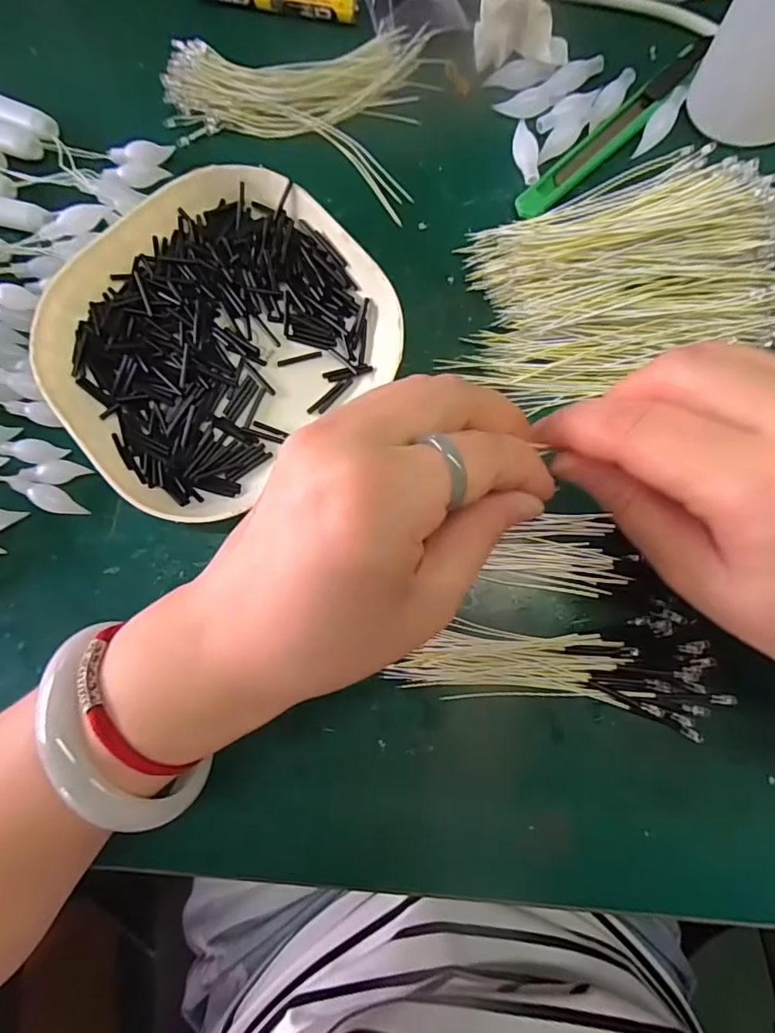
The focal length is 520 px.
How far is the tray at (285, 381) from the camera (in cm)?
22.7
